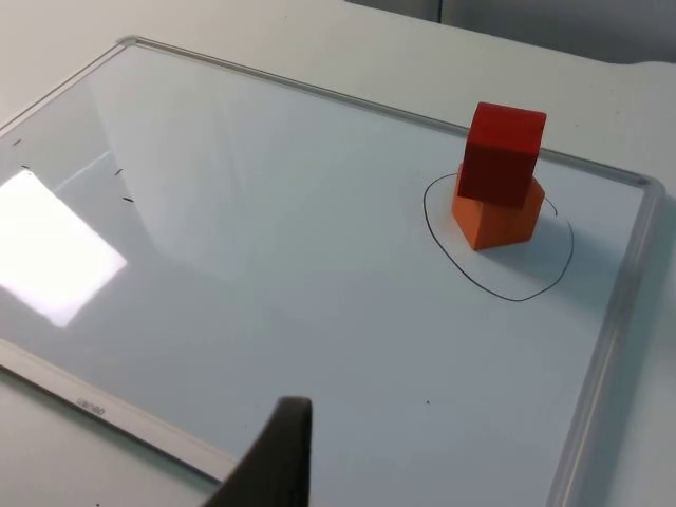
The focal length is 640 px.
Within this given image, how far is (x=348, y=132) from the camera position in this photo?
621mm

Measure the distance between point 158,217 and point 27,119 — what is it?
0.703ft

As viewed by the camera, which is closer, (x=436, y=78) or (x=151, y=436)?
(x=151, y=436)

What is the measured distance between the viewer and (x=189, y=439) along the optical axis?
16.09 inches

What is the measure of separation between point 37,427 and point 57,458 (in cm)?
3.0

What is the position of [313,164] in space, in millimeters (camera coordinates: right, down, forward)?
(-22, -99, 590)

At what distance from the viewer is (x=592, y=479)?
388 millimetres

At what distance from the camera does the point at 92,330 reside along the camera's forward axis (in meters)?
0.469

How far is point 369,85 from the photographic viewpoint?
68.3 cm

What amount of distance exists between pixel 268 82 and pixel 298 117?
0.243 feet

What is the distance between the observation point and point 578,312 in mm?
467

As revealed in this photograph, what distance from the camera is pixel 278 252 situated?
51.4cm

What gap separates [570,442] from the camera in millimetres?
402

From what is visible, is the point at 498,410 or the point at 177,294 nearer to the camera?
the point at 498,410

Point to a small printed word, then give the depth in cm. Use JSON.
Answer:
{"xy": [89, 405], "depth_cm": 43.0}

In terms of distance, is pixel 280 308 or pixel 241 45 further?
pixel 241 45

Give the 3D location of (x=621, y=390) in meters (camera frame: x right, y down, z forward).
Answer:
(0.187, 0.078, 0.428)

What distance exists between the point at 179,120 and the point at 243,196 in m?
0.138
